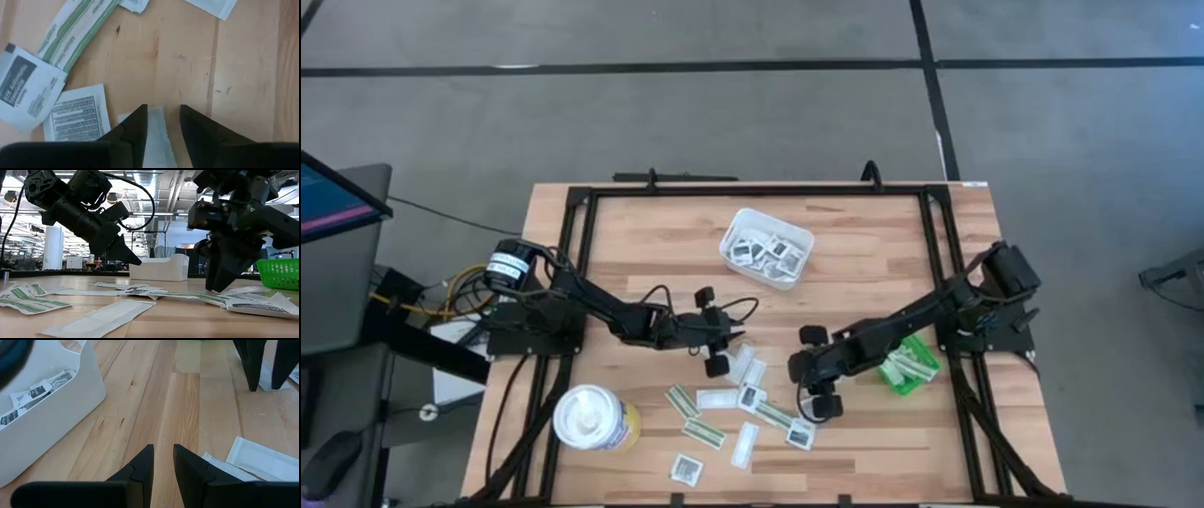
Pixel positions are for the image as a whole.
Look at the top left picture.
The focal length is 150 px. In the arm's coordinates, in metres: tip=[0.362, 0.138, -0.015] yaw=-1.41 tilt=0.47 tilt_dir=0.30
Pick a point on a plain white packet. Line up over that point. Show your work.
Plain white packet: at (157, 135)
Where the gripper would land: (166, 109)
Offset right in the image ≈ -0.006 m
Offset up in the image ≈ -0.019 m
Image right, in the arm's axes = (cos(yaw), sin(yaw)) = (cos(-1.41), sin(-1.41)) = (0.160, -0.987)
Image up, in the arm's axes = (-sin(yaw), cos(yaw)) = (0.987, 0.160)
Move = offset right · image right + offset up · image up = -0.006 · (0.160, -0.987) + (-0.019) · (0.987, 0.160) = (-0.020, 0.003) m
New position = tip + move = (0.362, 0.138) + (-0.020, 0.003) = (0.342, 0.141) m
Length of the move = √((-0.020)² + 0.003²) = 0.02022 m
Lined up already (within 0.02 m)? 0.02022 ≥ 0.02, so no
